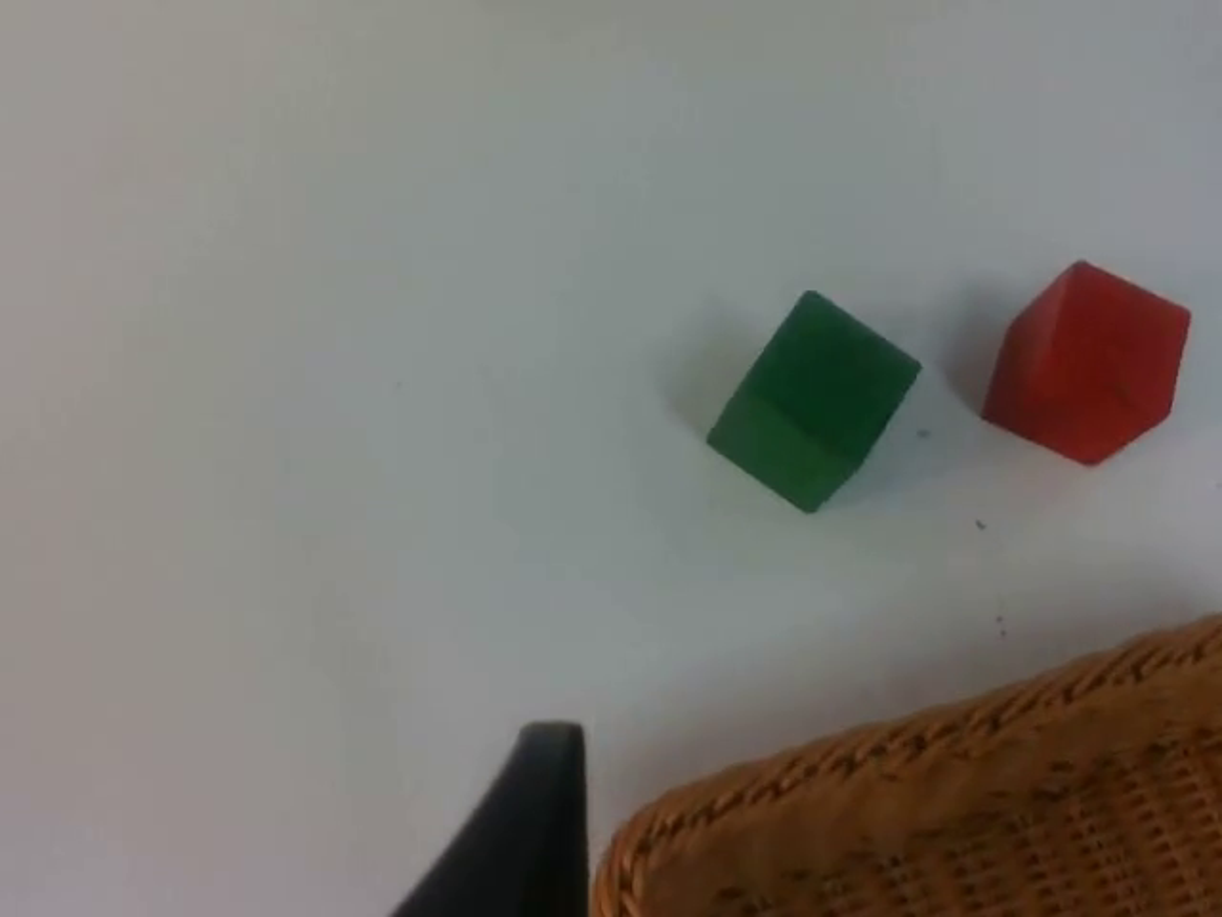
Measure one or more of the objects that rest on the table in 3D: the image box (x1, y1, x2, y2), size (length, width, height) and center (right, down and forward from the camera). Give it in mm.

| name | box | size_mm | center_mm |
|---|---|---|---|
| green cube | [708, 292, 920, 512] | [50, 48, 50] | [69, -16, 418] |
| red cube | [983, 262, 1190, 464] | [53, 51, 50] | [176, -33, 447] |

